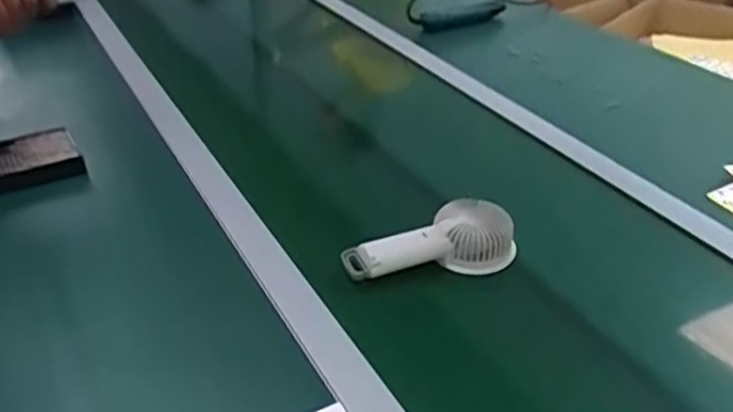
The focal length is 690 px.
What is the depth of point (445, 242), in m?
0.681
